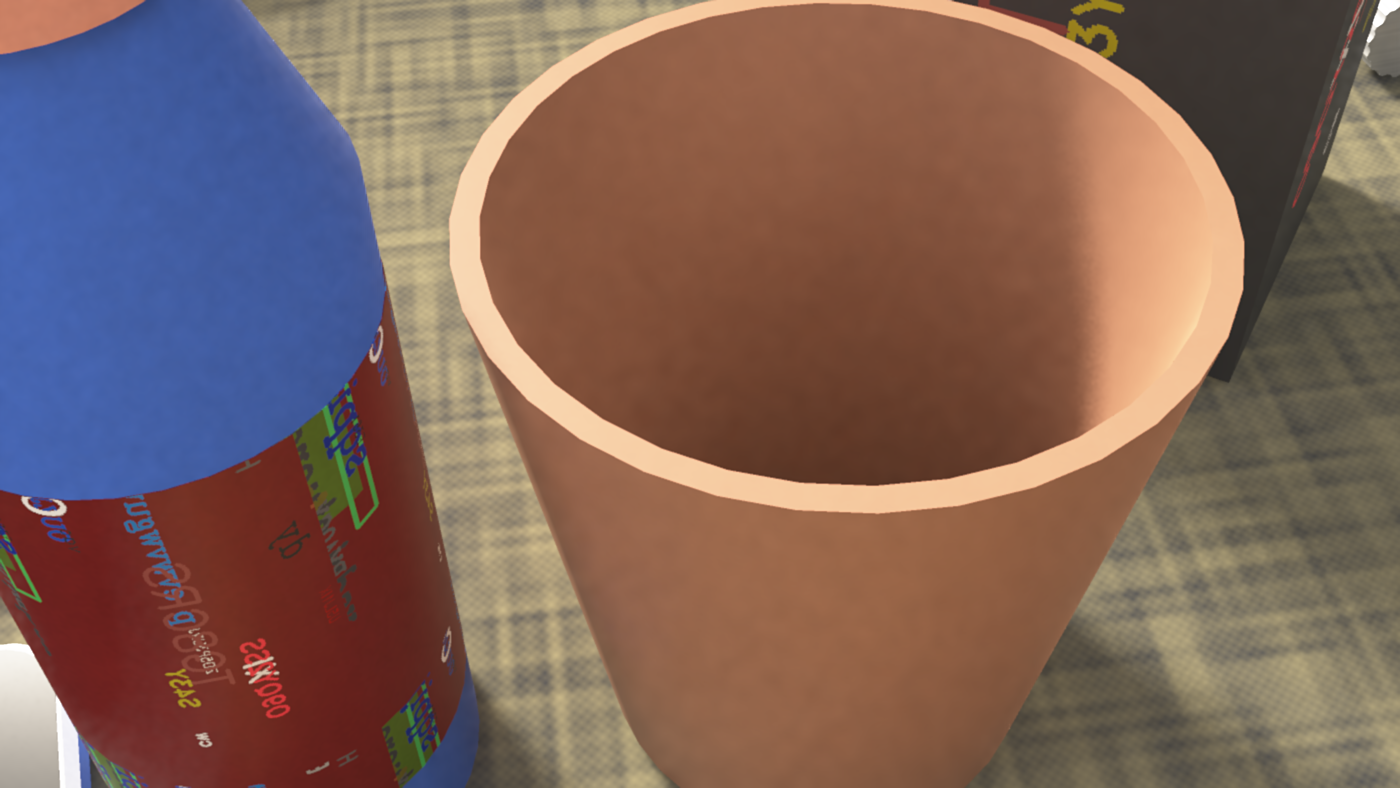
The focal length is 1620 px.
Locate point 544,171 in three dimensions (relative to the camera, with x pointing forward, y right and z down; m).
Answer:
(0.181, -0.017, -0.025)

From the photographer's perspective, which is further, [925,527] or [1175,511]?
[1175,511]

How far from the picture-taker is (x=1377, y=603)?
0.226m

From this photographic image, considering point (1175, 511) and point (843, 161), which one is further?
point (1175, 511)

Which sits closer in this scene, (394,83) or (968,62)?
(968,62)

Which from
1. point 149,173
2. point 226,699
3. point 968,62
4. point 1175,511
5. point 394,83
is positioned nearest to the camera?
point 149,173

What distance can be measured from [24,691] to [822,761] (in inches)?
4.12

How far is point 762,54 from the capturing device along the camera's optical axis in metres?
0.193

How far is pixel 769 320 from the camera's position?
217 millimetres

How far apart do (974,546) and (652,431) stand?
0.256ft

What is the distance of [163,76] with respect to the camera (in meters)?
0.126

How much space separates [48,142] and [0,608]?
0.127 m

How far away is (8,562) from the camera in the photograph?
0.152m

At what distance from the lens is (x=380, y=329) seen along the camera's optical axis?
0.155 metres

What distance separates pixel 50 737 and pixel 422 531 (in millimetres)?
66

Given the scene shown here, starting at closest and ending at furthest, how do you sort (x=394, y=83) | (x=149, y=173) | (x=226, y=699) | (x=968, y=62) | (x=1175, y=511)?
(x=149, y=173)
(x=226, y=699)
(x=968, y=62)
(x=1175, y=511)
(x=394, y=83)

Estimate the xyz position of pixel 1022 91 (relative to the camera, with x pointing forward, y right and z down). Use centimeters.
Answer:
(18.8, 3.7, -3.5)

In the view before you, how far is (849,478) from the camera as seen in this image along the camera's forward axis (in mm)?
233

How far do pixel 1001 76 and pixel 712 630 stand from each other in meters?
0.074

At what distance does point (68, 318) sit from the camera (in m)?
0.129

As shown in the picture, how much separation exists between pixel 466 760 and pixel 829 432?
0.067 meters

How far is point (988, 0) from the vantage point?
0.229 metres

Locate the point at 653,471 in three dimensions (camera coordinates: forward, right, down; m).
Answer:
(0.141, -0.004, 0.007)
